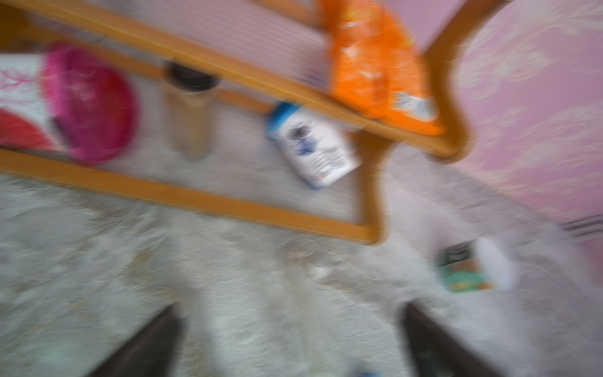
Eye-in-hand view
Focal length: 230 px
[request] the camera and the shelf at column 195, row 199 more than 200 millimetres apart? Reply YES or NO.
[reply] YES
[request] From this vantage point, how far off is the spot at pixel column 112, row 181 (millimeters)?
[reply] 219 millimetres
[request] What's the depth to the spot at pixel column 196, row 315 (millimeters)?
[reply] 212 millimetres
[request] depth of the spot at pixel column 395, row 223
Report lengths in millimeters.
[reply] 379 millimetres
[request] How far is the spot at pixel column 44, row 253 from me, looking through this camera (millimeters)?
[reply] 185 millimetres
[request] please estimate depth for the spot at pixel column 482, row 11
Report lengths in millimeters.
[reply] 227 millimetres
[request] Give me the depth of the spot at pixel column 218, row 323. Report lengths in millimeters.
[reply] 216 millimetres
